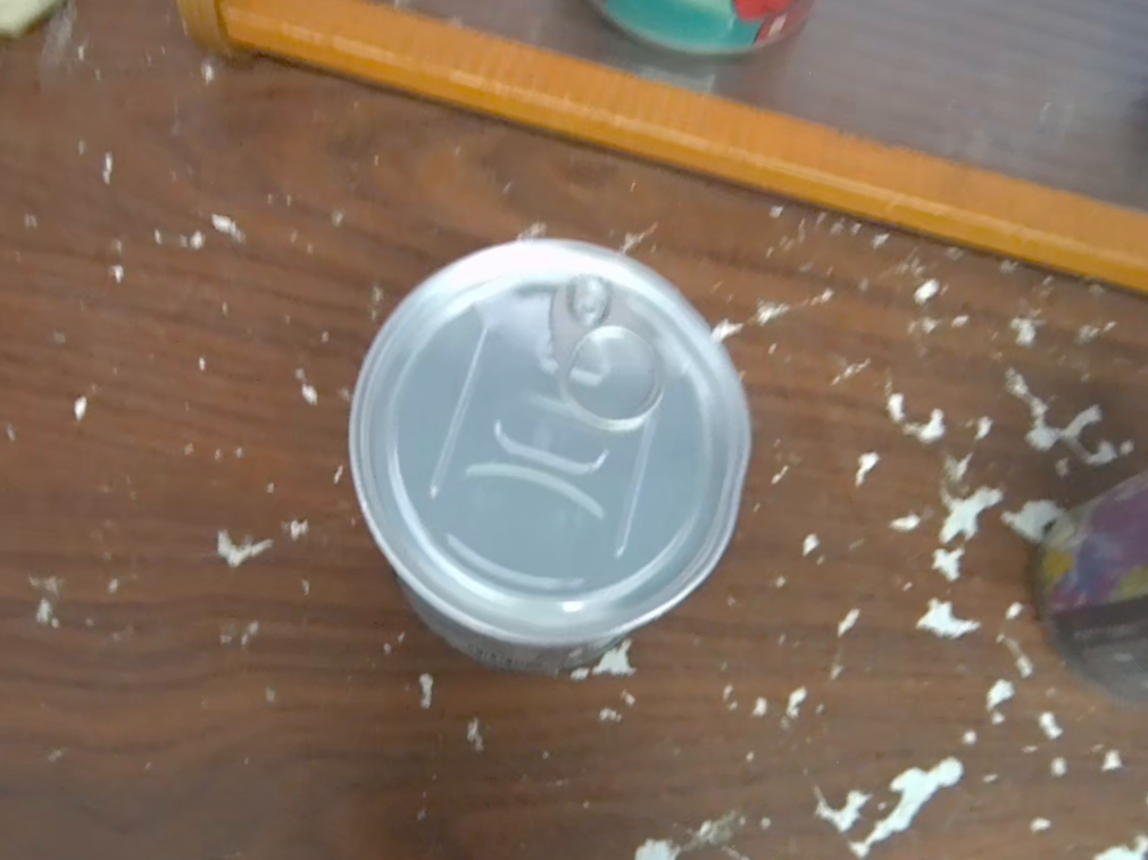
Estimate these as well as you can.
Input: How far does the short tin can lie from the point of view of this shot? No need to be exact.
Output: 15 cm
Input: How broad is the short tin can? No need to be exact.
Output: 7 cm
